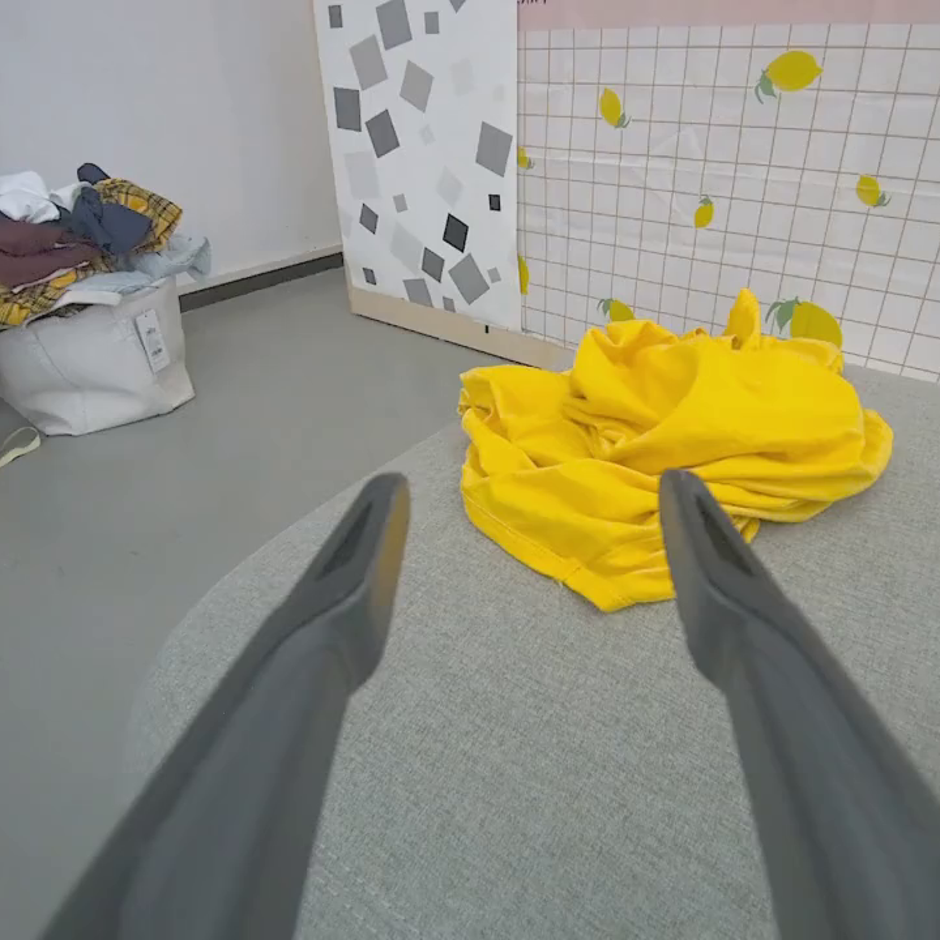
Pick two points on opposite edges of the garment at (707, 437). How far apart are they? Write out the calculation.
Physical size ≈ 21.8 cm
Endpoints: (470, 518), (852, 388)
Size in pixels = √((852 − 470)² + (518 − 388)²) = 404 px
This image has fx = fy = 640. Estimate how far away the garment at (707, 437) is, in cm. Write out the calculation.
Distance from the camera = focal length × physical size / size in pixels = 640 × 21.8 / 404 = 34.5 cm
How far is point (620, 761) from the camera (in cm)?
22.5
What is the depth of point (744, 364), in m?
0.344
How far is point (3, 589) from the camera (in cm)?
89.0
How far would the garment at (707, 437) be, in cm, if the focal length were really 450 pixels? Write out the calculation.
Distance from the camera = focal length × physical size / size in pixels = 450 × 21.8 / 404 = 24.3 cm
